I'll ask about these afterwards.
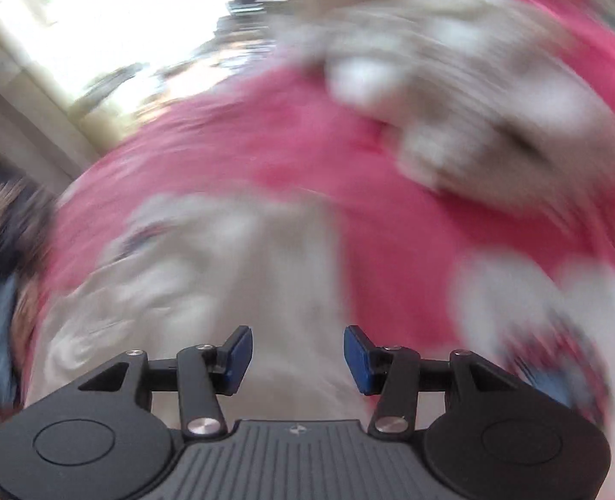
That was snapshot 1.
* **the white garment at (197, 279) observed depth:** 340mm
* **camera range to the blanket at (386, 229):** 304mm
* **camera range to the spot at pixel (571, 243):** 218mm
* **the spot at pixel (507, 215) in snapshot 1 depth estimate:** 260mm
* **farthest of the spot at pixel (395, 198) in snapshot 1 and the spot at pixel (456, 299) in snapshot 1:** the spot at pixel (395, 198) in snapshot 1
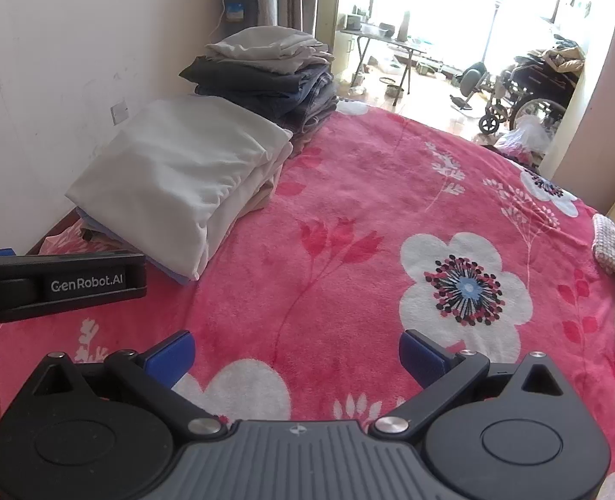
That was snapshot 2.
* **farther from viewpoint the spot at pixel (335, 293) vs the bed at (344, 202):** the bed at (344, 202)
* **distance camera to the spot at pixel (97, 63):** 864mm
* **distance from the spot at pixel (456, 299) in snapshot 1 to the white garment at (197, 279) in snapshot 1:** 263mm
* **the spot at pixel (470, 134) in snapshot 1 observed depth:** 262mm
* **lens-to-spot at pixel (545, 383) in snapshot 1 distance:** 177mm
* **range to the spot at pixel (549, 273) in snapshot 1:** 217mm
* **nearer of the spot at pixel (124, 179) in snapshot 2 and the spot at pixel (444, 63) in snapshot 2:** the spot at pixel (124, 179) in snapshot 2
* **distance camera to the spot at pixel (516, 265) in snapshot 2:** 468mm
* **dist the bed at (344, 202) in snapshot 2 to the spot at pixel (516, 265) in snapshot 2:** 324mm
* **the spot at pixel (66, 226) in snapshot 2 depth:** 1041mm
